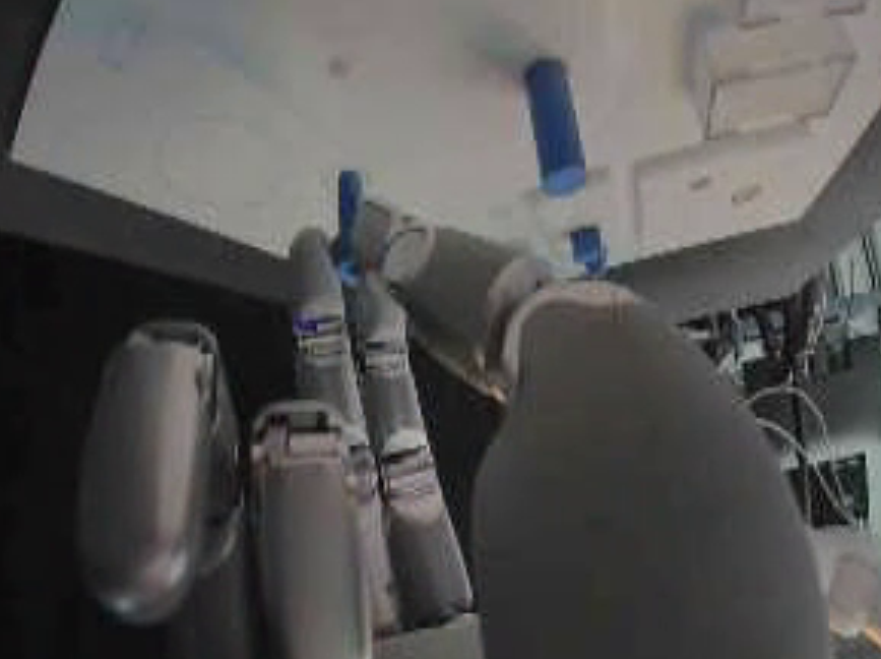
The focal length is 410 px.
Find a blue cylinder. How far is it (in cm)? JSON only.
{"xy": [550, 102], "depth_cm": 12.7}
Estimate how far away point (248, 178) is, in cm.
17.2
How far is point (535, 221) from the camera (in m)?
0.263
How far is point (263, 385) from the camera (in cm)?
32.8
